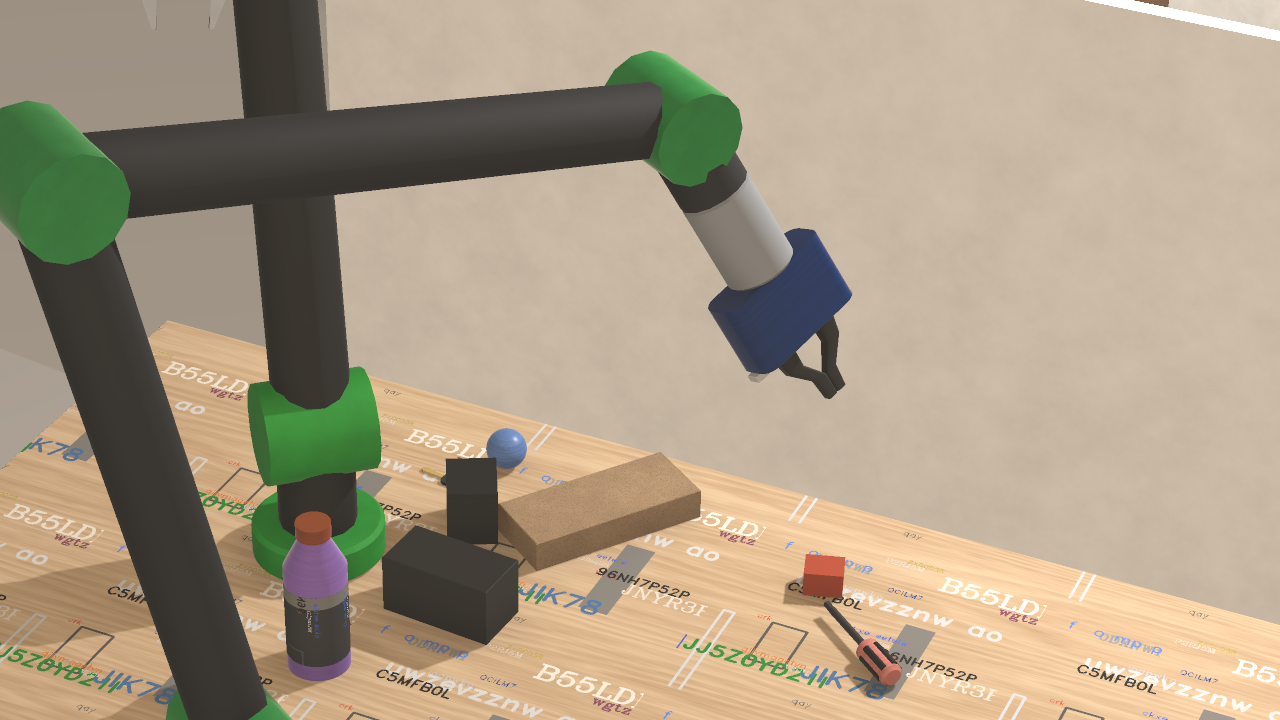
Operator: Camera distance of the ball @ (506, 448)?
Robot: 9.5 feet.
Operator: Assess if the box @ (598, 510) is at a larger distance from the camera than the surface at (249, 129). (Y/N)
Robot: Y.
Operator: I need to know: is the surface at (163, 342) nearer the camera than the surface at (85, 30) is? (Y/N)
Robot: Y.
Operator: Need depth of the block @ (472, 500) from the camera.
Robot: 9.1 feet.
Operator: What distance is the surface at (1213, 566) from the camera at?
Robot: 10.4 feet.
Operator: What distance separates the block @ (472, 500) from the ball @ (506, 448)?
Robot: 0.4 feet.
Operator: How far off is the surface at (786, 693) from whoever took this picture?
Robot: 8.7 feet.
